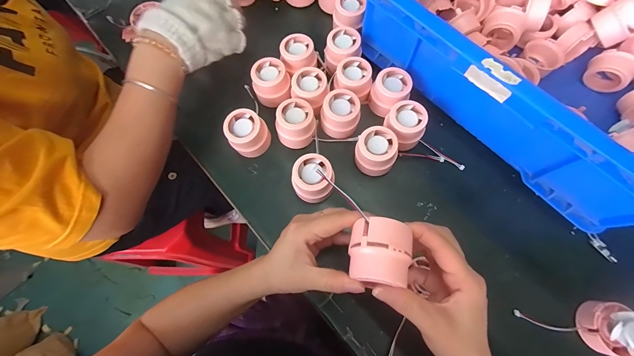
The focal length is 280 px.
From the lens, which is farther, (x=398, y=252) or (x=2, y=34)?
(x=2, y=34)

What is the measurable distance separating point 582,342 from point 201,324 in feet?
1.41

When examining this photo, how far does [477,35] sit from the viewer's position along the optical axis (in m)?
0.38

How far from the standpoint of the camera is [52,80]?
0.33m

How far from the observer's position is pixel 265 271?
0.949 ft

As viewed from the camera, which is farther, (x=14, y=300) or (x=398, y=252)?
(x=14, y=300)

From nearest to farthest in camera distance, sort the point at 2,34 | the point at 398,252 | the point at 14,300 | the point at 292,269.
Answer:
the point at 398,252 → the point at 292,269 → the point at 2,34 → the point at 14,300

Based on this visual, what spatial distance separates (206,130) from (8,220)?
25.2 centimetres

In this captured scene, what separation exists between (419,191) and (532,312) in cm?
18.6

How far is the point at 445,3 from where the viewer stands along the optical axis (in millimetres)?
393

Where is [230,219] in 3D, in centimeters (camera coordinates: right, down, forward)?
(-27.6, 13.3, 88.9)

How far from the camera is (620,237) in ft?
1.12

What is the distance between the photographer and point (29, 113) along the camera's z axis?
1.003 feet

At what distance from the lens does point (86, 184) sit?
292mm

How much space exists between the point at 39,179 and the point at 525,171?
542mm

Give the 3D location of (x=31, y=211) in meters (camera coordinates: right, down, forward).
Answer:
(-0.272, 0.032, 0.265)

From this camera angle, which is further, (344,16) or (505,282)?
(344,16)

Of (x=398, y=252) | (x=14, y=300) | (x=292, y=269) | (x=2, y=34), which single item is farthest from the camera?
(x=14, y=300)

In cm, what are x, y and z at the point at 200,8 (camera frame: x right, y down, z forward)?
(-13.9, -20.4, 33.5)

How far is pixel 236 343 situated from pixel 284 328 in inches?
3.02

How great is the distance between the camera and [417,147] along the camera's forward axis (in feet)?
1.29

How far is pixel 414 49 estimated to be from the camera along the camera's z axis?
36.0 centimetres

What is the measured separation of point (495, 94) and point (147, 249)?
687 millimetres
